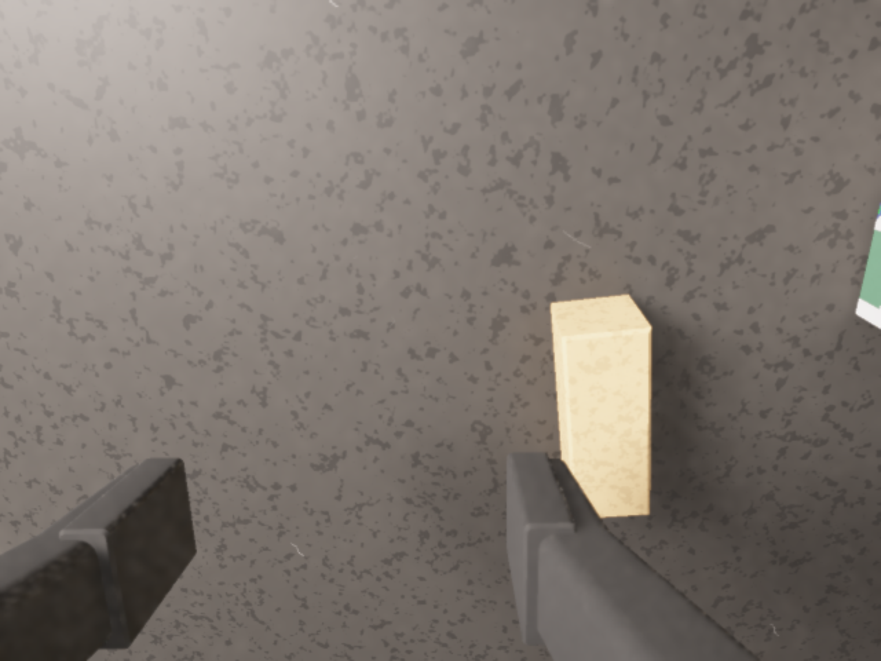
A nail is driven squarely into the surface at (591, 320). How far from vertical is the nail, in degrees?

90

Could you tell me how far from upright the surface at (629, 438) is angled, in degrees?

90

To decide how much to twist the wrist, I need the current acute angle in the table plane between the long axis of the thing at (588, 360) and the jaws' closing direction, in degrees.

83

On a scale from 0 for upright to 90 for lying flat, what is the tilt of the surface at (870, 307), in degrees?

0

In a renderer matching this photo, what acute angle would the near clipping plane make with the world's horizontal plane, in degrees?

24

